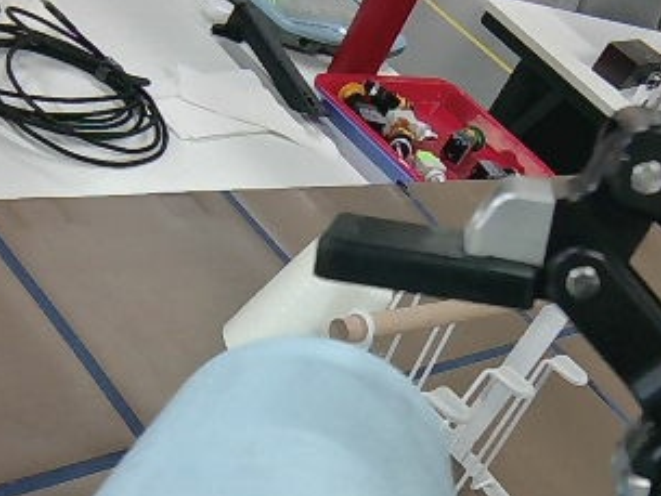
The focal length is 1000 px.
Question: Point 152,336 or point 579,74: which one is farther away from the camera?
Answer: point 579,74

Question: Tell me how far into the scene point 434,122 sits, measured from the camera. (in inches)
Answer: 56.0 in

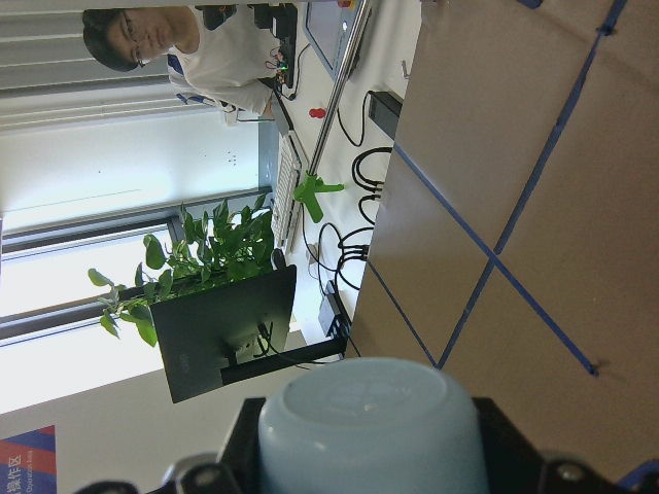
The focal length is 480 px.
Question: Point 512,347 or point 304,411: which one is farther away from the camera?
Answer: point 512,347

Question: Tell me how far into the scene point 8,475 sits, measured from the camera. (in inches)
Answer: 85.5 in

